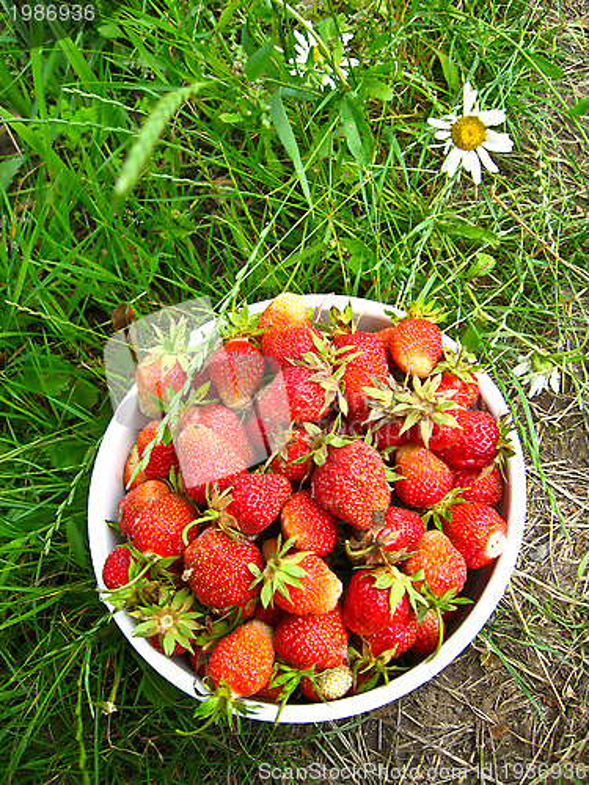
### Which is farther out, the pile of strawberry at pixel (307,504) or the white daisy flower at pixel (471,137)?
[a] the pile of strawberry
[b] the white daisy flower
b

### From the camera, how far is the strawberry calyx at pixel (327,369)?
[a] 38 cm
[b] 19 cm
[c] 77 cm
a

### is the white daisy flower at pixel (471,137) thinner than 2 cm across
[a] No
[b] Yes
a

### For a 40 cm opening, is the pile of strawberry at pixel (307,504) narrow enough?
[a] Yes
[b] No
a

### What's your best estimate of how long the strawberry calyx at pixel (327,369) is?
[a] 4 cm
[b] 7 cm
a

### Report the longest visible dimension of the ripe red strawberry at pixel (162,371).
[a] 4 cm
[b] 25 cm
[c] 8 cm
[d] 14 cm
a

